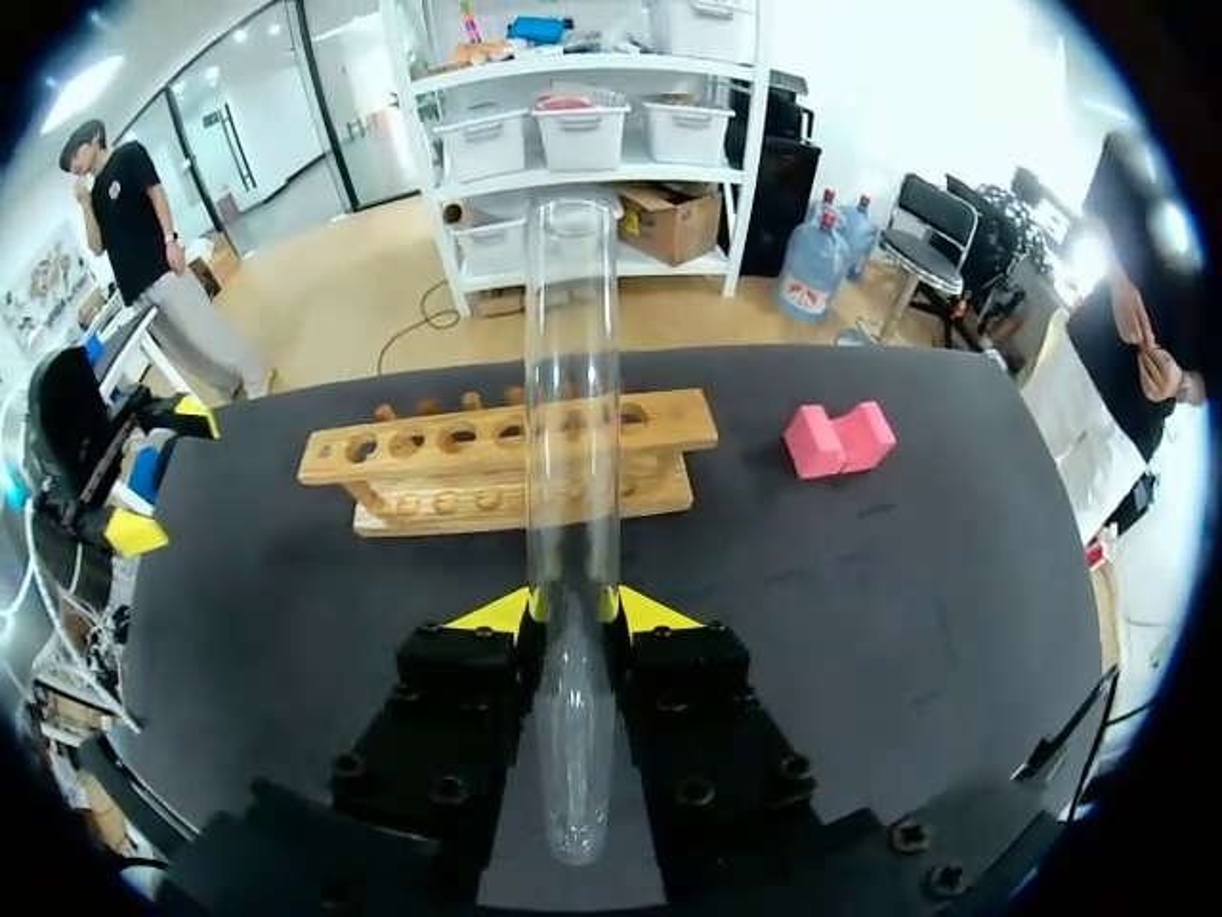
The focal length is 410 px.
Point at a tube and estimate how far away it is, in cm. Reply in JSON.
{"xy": [569, 237], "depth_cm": 9.8}
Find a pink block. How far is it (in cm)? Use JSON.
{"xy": [812, 440], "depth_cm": 25.5}
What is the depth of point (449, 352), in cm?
149.7
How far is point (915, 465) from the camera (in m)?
0.276
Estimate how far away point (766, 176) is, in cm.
124.5
